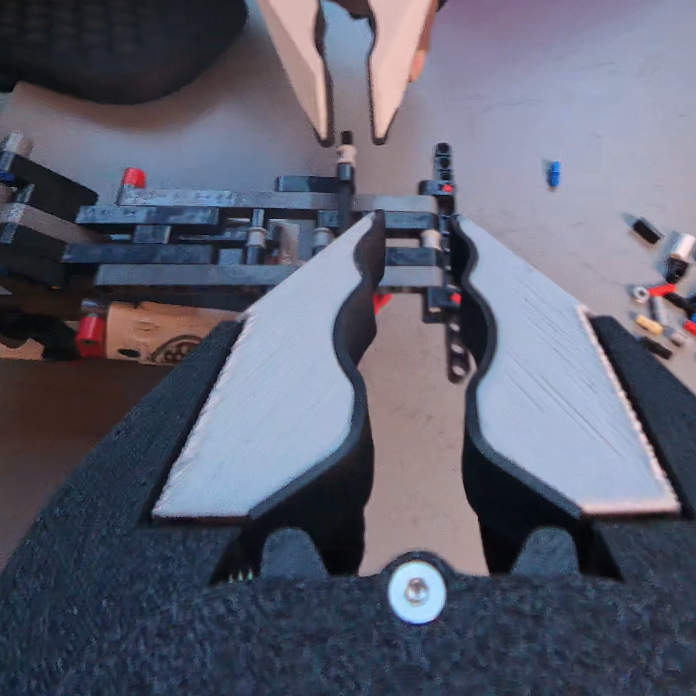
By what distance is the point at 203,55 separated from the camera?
29.9 centimetres

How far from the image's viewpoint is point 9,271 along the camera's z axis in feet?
0.57

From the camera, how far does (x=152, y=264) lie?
0.18 meters

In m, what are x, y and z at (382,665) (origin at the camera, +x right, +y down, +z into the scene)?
(0.004, 0.029, 0.052)

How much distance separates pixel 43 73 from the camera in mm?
297

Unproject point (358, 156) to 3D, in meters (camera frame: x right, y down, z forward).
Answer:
(0.007, -0.113, 0.282)

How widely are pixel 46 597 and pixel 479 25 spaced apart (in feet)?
1.24

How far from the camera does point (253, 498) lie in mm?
71

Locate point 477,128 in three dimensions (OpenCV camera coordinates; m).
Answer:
(0.081, -0.136, 0.284)

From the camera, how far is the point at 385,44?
0.17 m

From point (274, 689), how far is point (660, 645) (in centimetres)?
3.6

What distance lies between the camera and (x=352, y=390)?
8.3cm

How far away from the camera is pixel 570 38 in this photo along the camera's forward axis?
1.007 feet

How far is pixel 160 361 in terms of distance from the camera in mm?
203
